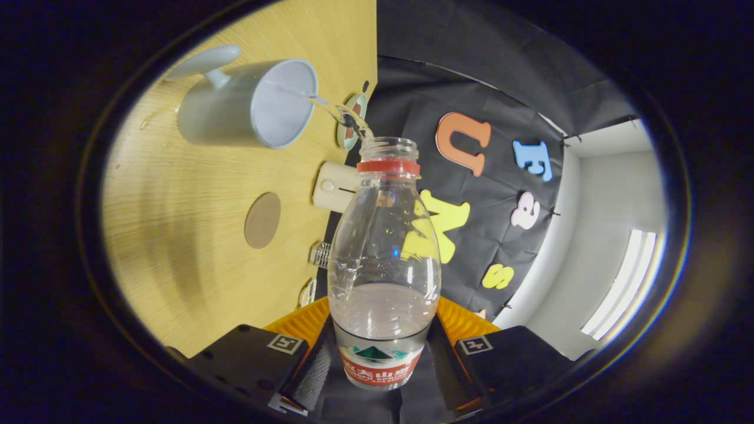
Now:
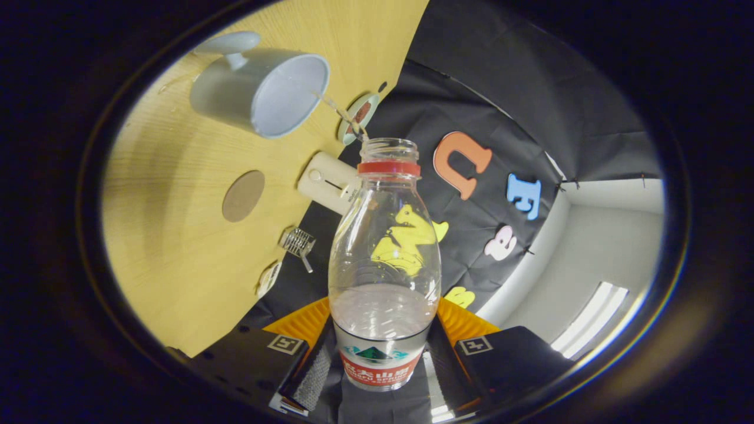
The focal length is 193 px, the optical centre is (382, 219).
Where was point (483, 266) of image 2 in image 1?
[514, 238]
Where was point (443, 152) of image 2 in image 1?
[443, 135]
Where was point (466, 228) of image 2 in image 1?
[487, 203]
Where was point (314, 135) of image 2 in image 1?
[315, 146]
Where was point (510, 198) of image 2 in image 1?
[521, 164]
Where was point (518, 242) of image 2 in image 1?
[542, 206]
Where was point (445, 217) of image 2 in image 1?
[463, 197]
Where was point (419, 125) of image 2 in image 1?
[412, 115]
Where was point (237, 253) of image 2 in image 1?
[272, 278]
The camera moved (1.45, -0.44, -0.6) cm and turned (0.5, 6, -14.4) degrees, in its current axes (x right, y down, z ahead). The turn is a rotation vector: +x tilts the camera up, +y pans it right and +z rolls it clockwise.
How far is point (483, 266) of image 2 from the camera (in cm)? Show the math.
Same point in image 1: (514, 238)
Lens distortion: too large to triangulate
Estimated depth ≈ 108.8 cm
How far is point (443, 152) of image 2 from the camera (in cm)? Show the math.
Same point in image 1: (443, 135)
Lens distortion: too large to triangulate
Estimated depth ≈ 80.9 cm
